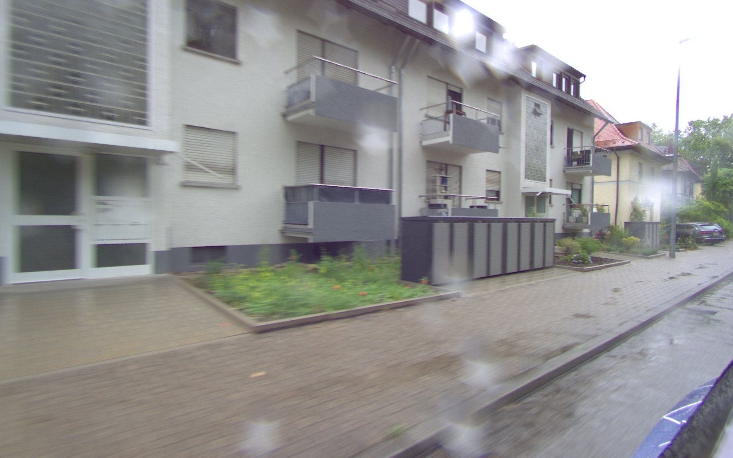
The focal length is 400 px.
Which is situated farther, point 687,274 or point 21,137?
point 687,274

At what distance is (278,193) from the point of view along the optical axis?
32.5 ft

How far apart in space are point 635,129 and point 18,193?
115ft

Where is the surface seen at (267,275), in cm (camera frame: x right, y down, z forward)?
(-181, 82, 722)

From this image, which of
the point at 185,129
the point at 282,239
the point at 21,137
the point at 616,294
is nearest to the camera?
the point at 21,137

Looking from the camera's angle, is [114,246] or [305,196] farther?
[305,196]

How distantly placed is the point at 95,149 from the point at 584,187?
22776mm

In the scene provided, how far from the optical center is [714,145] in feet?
215

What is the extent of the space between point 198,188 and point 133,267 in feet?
7.05

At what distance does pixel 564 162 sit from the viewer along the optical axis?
20.3 metres

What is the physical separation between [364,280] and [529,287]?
11.2 feet

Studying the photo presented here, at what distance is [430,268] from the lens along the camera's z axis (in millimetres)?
7844

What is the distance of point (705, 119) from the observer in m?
67.6

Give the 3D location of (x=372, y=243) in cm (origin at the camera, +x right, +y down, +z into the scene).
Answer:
(17, 42, 1199)

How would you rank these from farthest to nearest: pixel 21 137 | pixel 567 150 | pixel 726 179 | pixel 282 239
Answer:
1. pixel 726 179
2. pixel 567 150
3. pixel 282 239
4. pixel 21 137

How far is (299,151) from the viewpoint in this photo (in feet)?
33.9

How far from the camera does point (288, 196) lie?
32.7 ft

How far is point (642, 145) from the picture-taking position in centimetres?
2646

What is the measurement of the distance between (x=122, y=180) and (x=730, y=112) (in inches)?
3543

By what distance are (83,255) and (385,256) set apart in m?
7.70

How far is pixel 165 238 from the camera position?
8.06 m

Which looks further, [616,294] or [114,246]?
[616,294]

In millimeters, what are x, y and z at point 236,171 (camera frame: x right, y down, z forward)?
(-3046, -1305, 9193)
